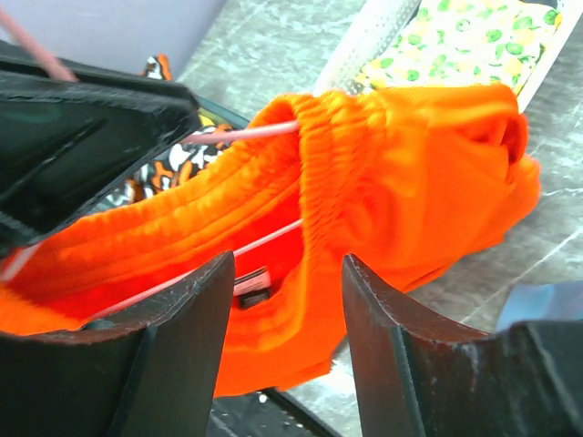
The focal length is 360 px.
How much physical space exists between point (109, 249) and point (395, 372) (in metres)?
0.196

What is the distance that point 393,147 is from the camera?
191 mm

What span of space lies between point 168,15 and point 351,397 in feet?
2.371

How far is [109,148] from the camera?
0.140 metres

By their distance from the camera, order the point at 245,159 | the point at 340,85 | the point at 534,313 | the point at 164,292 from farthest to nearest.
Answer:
1. the point at 340,85
2. the point at 534,313
3. the point at 245,159
4. the point at 164,292

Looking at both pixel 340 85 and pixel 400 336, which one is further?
pixel 340 85

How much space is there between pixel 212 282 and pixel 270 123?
99 mm

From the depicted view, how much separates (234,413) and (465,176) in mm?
418

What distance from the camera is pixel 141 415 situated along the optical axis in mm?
68

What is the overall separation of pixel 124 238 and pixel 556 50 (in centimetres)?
45.7

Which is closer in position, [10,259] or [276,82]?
[10,259]

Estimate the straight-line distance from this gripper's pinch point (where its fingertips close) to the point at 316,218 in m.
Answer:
0.044

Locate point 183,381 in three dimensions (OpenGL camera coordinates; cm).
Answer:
(-2.7, -3.9, -8.5)

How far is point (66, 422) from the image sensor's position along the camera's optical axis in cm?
4.9

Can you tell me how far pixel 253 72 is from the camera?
64.1cm

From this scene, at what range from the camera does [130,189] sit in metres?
0.594

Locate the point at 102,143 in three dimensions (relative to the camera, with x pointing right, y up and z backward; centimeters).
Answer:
(-7.6, 2.8, -13.8)

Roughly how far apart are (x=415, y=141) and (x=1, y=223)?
0.615 feet

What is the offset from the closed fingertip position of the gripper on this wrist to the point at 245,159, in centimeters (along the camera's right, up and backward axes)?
(-2.5, 5.1, -5.4)

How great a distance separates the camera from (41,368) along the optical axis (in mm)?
44

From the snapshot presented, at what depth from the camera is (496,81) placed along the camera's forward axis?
0.439 metres

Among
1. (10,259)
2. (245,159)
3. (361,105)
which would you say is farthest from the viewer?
(245,159)

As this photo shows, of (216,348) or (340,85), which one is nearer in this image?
(216,348)

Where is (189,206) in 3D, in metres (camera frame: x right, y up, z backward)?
(-0.065, 0.006, -0.214)

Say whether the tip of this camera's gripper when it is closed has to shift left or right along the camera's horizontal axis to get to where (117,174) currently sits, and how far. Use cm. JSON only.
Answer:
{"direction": "left", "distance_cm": 7.0}

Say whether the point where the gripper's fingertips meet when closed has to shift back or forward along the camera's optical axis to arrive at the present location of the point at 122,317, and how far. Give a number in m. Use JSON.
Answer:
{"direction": "back", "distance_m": 0.069}

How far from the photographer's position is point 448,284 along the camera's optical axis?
1.404 feet
